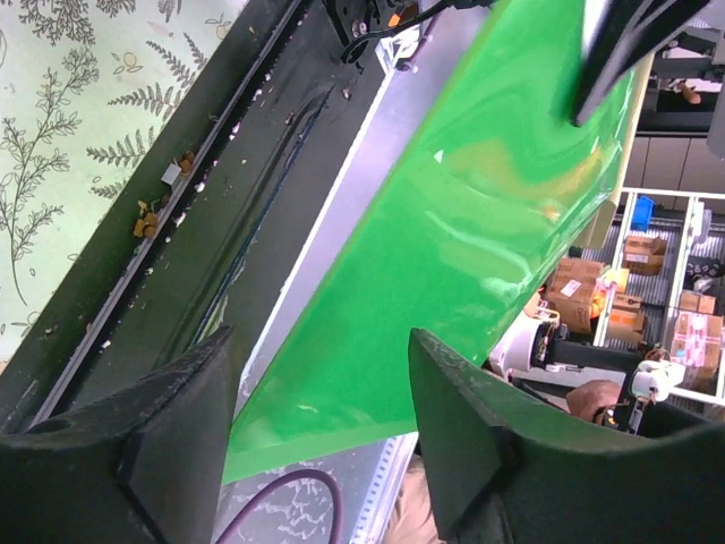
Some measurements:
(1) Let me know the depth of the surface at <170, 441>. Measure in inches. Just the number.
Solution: 3.1
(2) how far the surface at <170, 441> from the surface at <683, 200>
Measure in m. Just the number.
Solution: 4.807
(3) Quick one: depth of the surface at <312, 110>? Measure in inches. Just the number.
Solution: 15.8
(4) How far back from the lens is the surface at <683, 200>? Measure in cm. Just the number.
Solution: 406.9
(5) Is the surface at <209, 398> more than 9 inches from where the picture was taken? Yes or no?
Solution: no
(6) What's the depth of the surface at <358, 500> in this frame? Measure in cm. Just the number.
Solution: 61.0
